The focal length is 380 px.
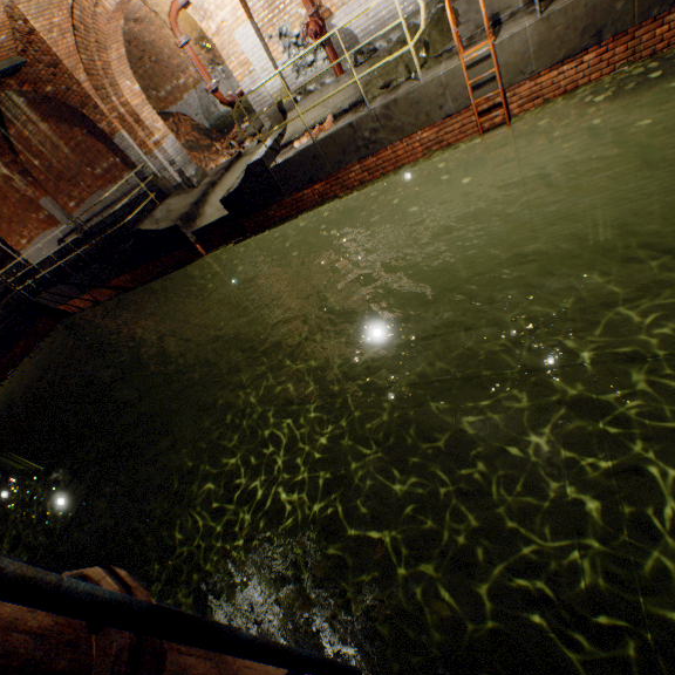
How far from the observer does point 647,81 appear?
593 centimetres

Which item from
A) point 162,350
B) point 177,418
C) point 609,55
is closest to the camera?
point 609,55

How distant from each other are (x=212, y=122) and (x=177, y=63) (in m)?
2.11

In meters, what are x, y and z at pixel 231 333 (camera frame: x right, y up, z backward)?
(-3.76, 0.13, -13.15)

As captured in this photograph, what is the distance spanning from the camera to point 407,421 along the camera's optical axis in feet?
28.0

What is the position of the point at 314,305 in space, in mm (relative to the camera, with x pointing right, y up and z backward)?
(-696, 942, -11147)

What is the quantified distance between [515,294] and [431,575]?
602 cm

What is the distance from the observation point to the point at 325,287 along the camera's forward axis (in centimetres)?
1053

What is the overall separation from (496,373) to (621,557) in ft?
12.0

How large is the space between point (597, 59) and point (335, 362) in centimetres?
788

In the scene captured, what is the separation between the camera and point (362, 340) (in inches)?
409

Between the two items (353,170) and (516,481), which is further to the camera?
(353,170)

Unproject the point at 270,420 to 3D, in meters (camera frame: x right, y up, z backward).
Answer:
(-1.98, -2.42, -10.79)

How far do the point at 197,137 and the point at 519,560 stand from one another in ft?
54.5

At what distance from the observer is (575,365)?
7.29m

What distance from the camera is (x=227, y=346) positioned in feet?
44.2

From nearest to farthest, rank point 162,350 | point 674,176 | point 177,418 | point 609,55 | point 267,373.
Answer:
point 609,55 < point 674,176 < point 267,373 < point 177,418 < point 162,350

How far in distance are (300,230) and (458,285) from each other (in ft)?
13.4

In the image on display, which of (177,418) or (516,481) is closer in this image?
(516,481)

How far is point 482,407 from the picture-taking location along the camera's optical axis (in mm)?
7816

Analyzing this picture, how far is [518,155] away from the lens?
7.04 m

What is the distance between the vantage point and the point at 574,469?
617 centimetres

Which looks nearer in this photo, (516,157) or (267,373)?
(516,157)
